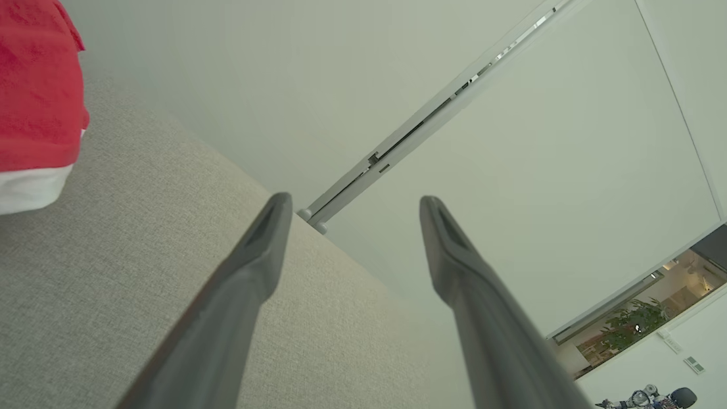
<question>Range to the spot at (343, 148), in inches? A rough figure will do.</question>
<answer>33 inches</answer>
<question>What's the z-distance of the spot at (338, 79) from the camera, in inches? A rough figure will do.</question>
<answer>30 inches</answer>
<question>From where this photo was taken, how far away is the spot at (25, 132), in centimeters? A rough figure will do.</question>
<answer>16 centimeters</answer>
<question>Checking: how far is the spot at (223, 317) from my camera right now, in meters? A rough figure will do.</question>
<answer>0.07 meters</answer>
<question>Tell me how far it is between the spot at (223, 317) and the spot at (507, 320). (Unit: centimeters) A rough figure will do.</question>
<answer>6 centimeters</answer>
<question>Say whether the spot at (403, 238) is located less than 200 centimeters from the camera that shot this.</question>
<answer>Yes</answer>
